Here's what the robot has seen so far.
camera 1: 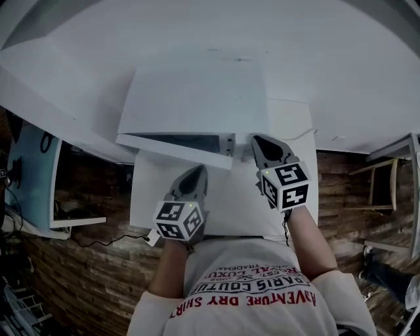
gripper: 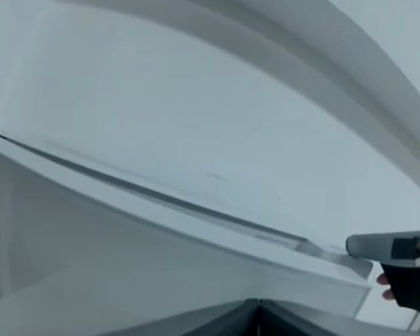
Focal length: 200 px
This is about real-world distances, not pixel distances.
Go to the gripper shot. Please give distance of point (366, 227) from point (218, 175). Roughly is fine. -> 56 cm
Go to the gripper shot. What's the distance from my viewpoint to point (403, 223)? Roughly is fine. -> 56 cm
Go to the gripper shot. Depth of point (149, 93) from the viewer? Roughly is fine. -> 44 cm
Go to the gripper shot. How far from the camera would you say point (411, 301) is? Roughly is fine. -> 10 cm
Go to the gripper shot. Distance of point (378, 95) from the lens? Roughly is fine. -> 49 cm
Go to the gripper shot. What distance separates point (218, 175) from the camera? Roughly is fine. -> 46 cm
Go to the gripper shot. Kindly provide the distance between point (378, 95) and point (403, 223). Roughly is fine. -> 57 cm
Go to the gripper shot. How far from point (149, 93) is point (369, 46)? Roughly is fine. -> 53 cm
